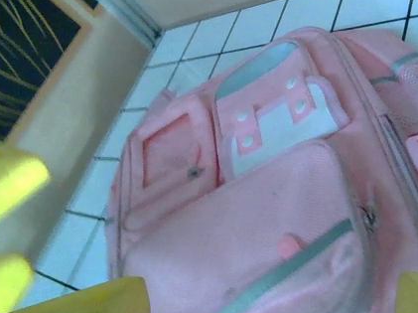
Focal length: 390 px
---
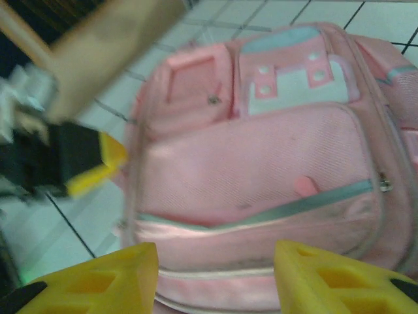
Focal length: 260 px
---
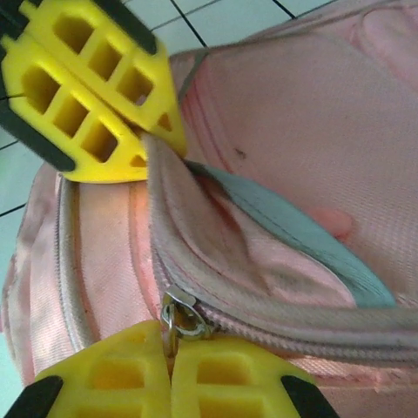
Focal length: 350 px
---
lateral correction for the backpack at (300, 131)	right
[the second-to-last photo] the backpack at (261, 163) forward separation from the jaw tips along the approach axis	13.9 centimetres
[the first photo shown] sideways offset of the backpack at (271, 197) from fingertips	right 0.5 centimetres
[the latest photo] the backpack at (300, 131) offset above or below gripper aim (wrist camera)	up 3.2 centimetres
